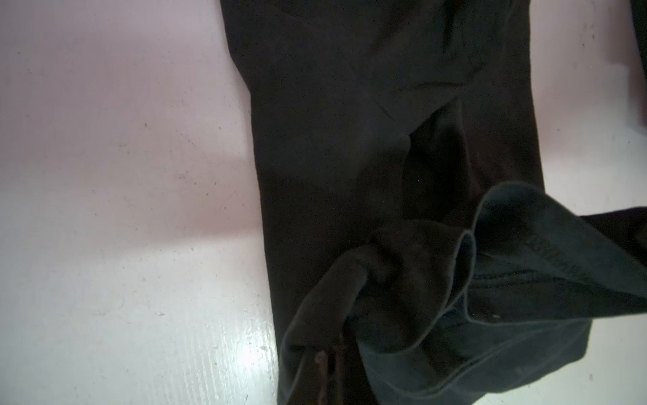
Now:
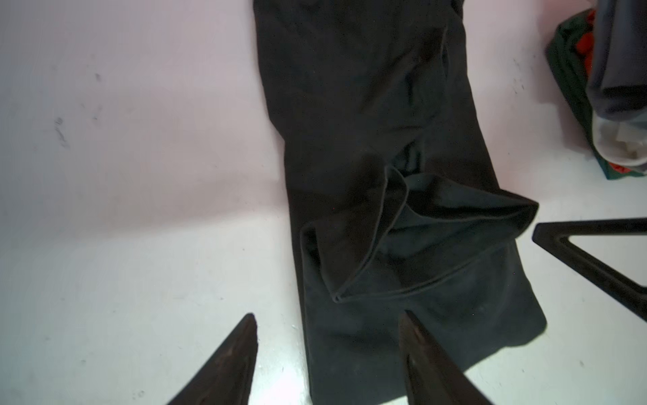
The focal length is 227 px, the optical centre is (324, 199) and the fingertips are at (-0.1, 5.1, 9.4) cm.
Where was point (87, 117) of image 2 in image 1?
out of view
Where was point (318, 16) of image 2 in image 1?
out of view
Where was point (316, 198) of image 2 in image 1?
[301, 185]
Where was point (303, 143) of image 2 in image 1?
[281, 99]
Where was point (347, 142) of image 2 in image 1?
[348, 102]
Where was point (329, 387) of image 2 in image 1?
out of view
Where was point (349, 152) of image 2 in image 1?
[351, 117]
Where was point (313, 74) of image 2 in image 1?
out of view
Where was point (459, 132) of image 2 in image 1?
[503, 96]
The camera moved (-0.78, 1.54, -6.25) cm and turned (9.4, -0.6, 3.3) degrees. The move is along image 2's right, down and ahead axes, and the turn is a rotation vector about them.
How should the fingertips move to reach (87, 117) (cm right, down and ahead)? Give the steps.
Same point in image 1: out of view, so can't triangulate
Depth ≈ 18.0 cm
Right of the camera ≈ -18.9 cm
Down from the camera ≈ -6.1 cm
From the fingertips = (right, down, depth) − fingertips = (-18.9, -6.1, 18.0) − (-0.1, 5.1, 9.4) = (-18.8, -11.2, 8.6) cm
Would closing now pinch that exact spot? no
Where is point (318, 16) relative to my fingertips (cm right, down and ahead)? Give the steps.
Same point in image 1: out of view, so can't triangulate
Depth ≈ 21.6 cm
Right of the camera ≈ -0.5 cm
Down from the camera ≈ -16.3 cm
From the fingertips = (right, down, depth) − fingertips = (-0.5, -16.3, 21.6) − (-0.1, 5.1, 9.4) = (-0.4, -21.4, 12.2) cm
Would closing now pinch that exact spot? no
